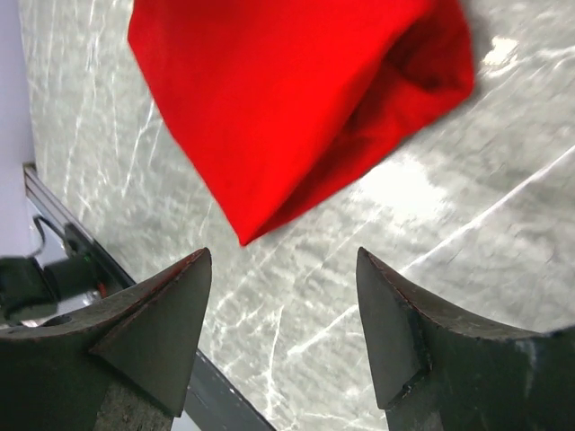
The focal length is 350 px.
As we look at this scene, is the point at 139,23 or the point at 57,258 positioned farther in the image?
the point at 57,258

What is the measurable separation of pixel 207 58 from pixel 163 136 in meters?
0.123

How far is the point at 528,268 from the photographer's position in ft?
0.606

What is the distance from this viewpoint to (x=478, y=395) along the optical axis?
5.5 cm

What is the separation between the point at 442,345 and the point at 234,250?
11.30 inches

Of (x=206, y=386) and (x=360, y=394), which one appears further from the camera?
(x=206, y=386)

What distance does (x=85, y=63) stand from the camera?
43.1 cm

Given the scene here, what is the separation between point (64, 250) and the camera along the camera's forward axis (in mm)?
615

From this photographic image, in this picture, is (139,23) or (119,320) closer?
(119,320)

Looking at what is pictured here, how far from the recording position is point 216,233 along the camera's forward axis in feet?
1.138

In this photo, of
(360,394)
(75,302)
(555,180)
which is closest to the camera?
(555,180)

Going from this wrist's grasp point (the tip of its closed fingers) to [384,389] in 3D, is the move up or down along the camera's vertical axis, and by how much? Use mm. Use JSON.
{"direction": "down", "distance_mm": 32}

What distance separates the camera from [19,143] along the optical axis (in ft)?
2.137

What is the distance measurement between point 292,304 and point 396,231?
4.81 inches

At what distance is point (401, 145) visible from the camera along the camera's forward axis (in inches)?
8.36

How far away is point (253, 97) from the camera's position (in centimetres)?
25.2

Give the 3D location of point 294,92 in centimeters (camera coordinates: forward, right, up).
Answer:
(22.9, 0.0, 7.9)

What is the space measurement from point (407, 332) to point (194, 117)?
0.265 metres

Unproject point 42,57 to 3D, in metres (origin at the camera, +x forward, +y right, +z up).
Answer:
(0.508, -0.366, 0.228)

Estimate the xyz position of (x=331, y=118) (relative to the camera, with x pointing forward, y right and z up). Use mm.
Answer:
(212, 22, 57)

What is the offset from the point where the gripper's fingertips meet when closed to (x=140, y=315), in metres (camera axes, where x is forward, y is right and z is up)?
(-0.067, -0.031, -0.005)

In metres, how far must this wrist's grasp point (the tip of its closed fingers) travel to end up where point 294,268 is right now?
0.145

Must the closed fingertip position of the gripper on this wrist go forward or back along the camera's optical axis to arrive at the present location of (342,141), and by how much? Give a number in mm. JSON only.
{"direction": "forward", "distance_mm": 72}

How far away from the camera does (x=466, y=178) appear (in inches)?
7.63

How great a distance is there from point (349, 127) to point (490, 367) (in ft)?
0.595

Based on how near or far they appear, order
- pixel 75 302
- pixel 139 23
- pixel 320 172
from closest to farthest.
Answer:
pixel 320 172, pixel 139 23, pixel 75 302

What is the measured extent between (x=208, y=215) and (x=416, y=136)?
21.5 cm
